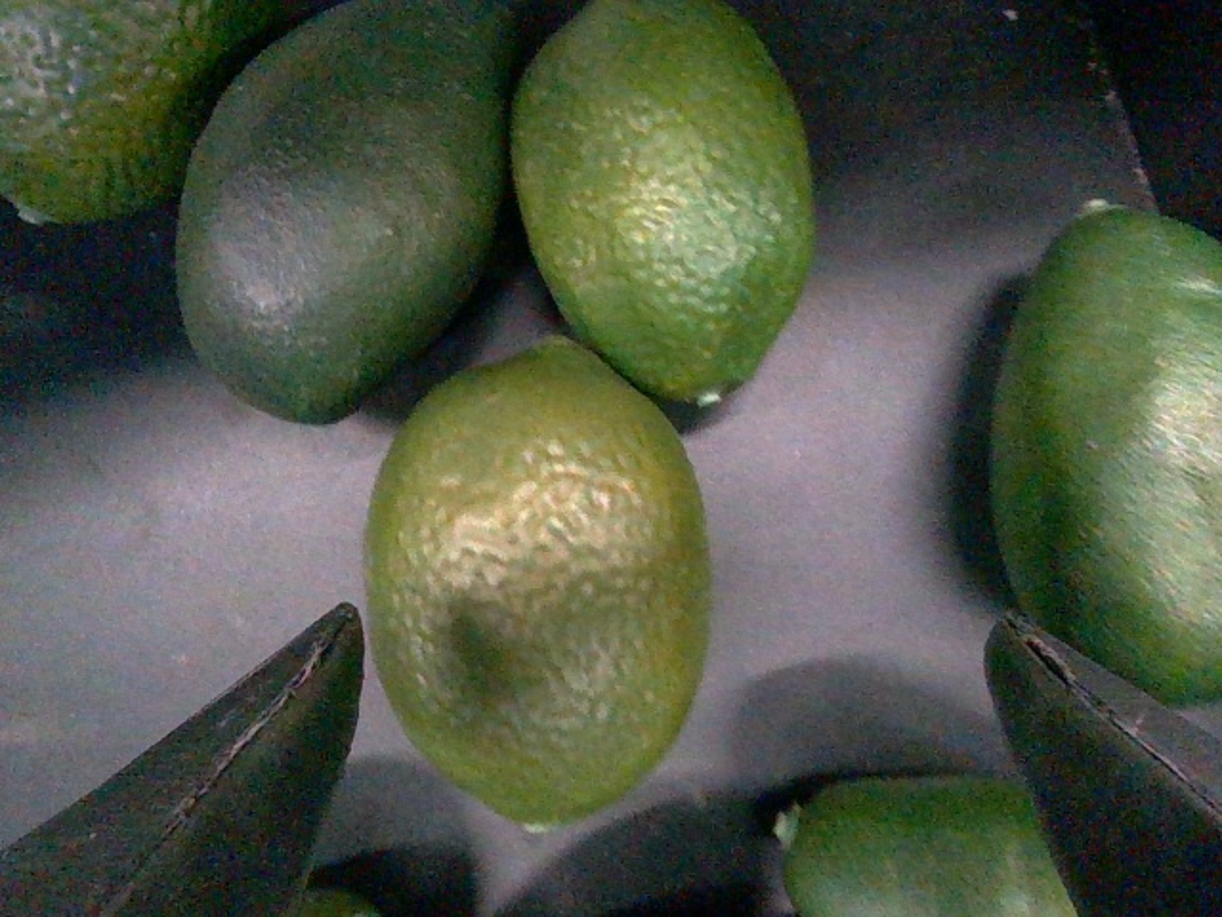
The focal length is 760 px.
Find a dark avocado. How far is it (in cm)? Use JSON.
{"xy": [335, 211], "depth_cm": 13.2}
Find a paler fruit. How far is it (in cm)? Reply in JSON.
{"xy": [535, 574], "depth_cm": 12.5}
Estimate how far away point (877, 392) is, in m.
0.181
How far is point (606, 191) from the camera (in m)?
0.134
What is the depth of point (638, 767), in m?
0.133
